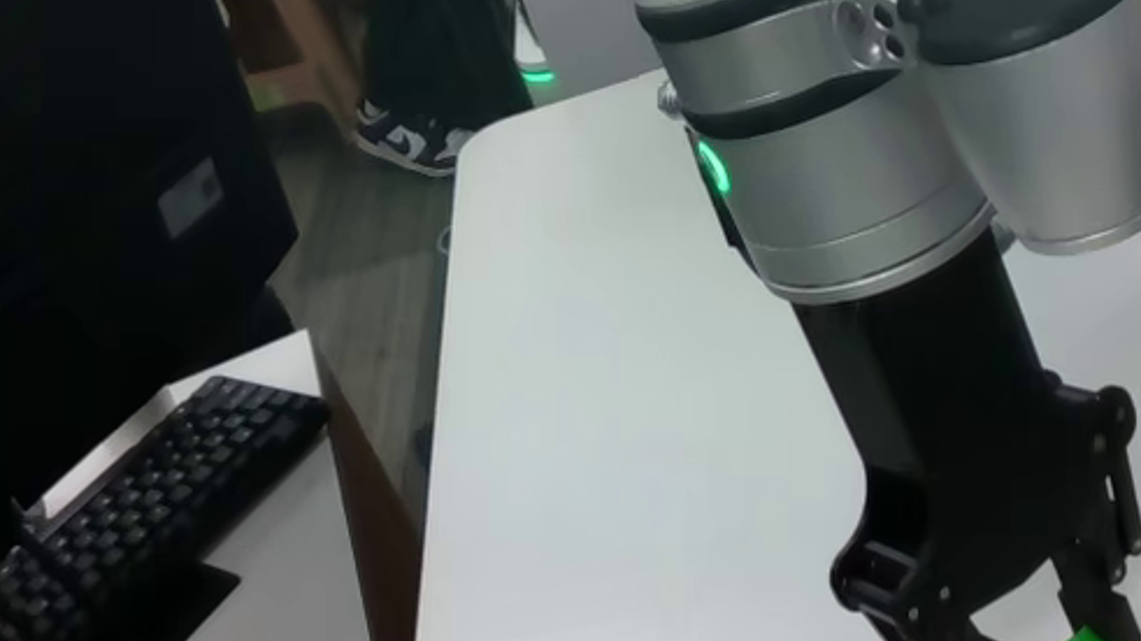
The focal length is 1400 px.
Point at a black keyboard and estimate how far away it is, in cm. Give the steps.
Pixel: (22, 637)
Opposite edges: (23, 538), (113, 632)
Size in pixels = sqrt((113 - 23)^2 + (632 - 538)^2) = 130 px
Actual size: about 7.4 cm
Depth = focal length * actual size / size in pixels = 1400 * 7.4 / 130 = 79.7 cm
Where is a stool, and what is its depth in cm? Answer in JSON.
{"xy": [296, 61], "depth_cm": 244.5}
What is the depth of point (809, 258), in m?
0.285
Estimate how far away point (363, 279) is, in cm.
209.4
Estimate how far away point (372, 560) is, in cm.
88.0
